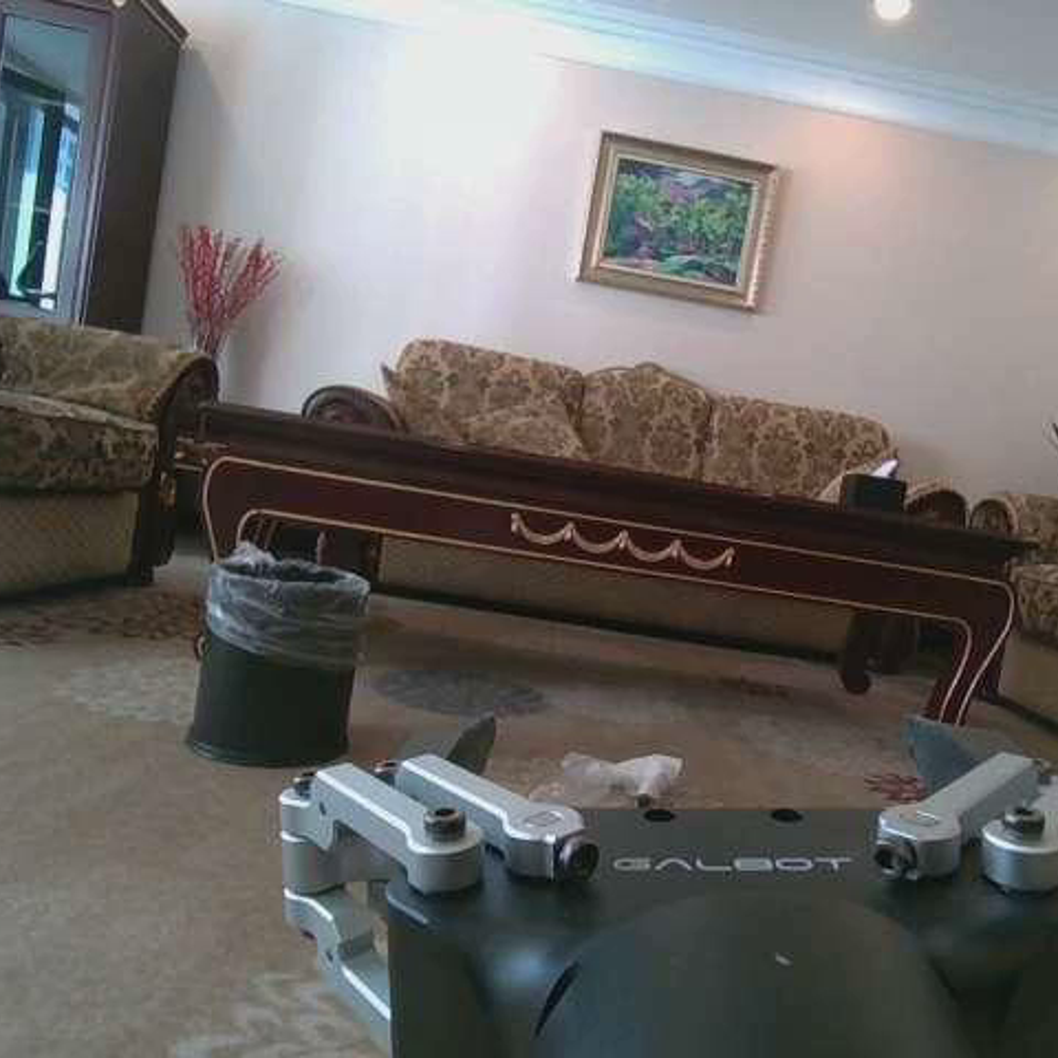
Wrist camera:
Across, is the trash bin located at (x=285, y=618) bigger than 30 centimetres?
No
Compute the depth of the trash bin located at (x=285, y=618) in camera coordinates. Round it.
119 centimetres
